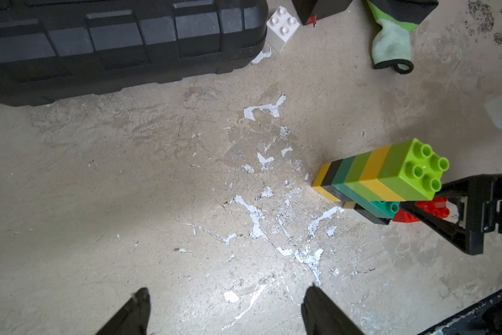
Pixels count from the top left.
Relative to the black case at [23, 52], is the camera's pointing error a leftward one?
no
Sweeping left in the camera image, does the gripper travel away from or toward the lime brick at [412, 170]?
away from
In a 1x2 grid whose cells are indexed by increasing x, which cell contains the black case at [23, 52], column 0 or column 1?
column 0
